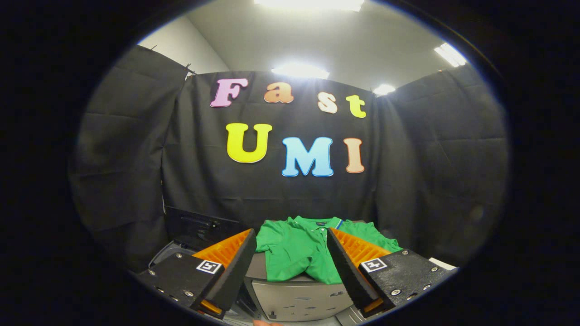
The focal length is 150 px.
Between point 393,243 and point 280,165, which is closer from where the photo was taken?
point 393,243

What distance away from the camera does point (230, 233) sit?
0.435 meters

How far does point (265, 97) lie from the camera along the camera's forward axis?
38.63 inches

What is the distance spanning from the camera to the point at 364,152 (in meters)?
1.052

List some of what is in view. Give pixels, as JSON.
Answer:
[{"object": "pale grey ceiling", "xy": [271, 31]}]

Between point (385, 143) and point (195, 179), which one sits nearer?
point (195, 179)

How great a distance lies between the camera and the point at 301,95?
1030 millimetres

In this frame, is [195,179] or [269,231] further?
[195,179]

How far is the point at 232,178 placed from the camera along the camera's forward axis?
91.1 cm

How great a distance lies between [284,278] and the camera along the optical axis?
0.190 meters

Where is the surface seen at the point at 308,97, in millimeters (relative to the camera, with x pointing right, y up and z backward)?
(112, 643, -1035)

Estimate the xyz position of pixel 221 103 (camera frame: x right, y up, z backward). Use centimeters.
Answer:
(-52.5, 54.5, -89.2)

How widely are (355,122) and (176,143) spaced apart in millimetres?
1344

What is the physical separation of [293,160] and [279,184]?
21.1cm

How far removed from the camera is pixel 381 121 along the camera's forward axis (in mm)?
1051

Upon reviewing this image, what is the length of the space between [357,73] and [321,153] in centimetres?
209.9

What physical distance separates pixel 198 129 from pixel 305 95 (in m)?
0.848

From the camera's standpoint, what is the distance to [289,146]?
3.296 ft
